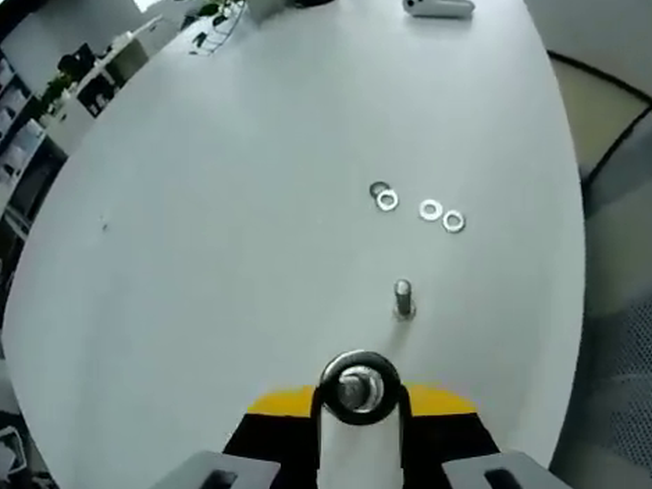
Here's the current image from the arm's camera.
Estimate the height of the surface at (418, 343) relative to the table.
approx. 0mm
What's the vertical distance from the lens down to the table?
approx. 218mm
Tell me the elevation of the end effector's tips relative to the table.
approx. 87mm
